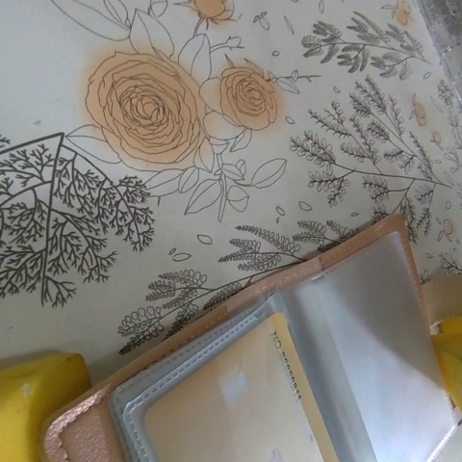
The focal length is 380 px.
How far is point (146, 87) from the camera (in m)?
0.12
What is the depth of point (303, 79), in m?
0.17
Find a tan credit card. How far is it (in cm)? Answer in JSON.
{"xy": [247, 408], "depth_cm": 11.3}
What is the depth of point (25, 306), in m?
0.10
